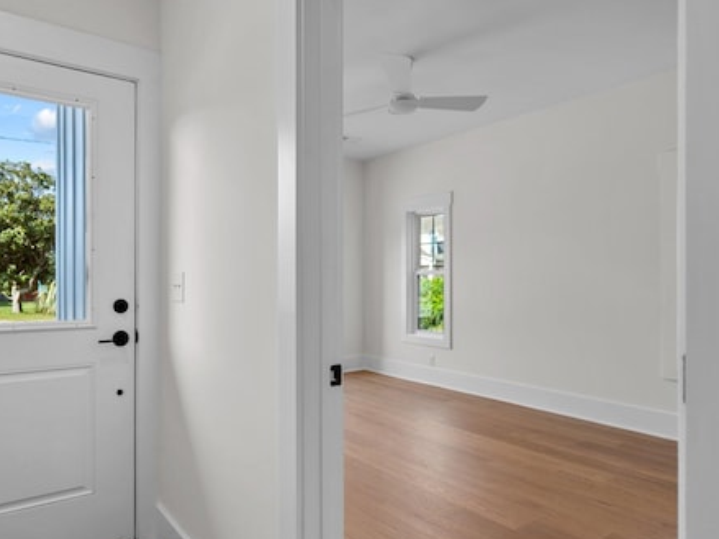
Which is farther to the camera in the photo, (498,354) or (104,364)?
(498,354)

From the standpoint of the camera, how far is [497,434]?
3.92 meters

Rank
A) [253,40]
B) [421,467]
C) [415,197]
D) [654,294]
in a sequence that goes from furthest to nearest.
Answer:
[415,197] → [654,294] → [421,467] → [253,40]

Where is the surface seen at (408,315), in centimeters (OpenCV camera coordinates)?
(55, 54, 603)

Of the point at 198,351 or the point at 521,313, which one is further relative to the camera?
the point at 521,313

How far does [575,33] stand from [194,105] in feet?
7.97

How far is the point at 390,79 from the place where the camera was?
3.48 metres

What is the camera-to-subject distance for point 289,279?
1317 mm

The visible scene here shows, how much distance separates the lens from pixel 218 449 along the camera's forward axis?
1.70 m

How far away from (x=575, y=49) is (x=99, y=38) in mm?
2863

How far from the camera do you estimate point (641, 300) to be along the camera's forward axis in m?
4.05

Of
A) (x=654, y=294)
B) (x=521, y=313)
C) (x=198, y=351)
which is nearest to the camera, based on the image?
(x=198, y=351)

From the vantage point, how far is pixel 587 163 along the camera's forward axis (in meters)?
4.37

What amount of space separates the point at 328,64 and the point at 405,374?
4.97 meters

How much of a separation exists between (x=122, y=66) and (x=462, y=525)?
2.59 meters

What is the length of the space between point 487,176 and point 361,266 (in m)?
2.08

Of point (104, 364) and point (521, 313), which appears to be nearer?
point (104, 364)

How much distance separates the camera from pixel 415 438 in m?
3.81

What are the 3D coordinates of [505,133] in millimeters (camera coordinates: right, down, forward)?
(1337, -1262, 4955)

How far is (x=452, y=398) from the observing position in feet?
16.6

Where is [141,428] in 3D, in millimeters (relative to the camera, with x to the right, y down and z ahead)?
(-953, 695, 2132)

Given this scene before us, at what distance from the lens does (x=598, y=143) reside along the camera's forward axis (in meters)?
4.29

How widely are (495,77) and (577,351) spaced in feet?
7.58
